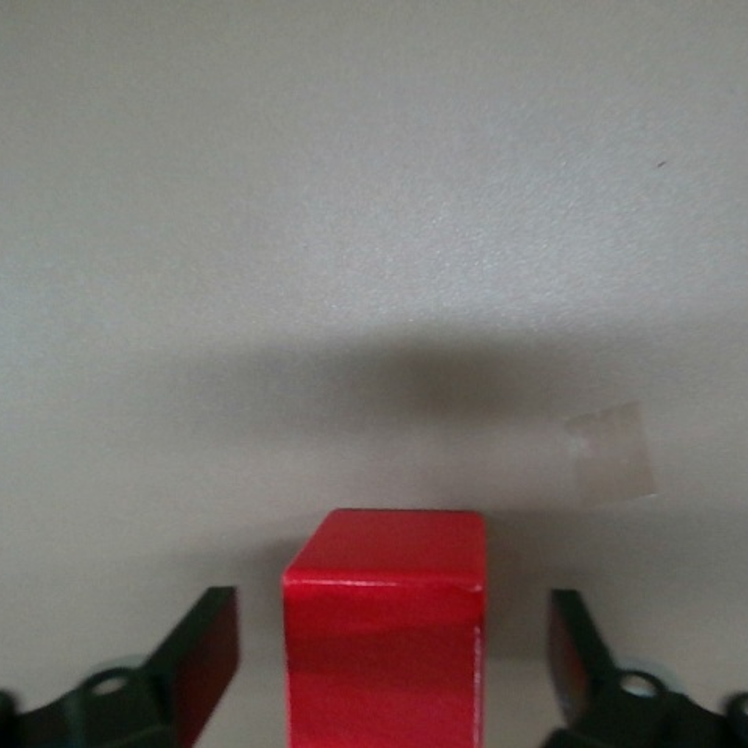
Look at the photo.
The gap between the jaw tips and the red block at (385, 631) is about 22mm.
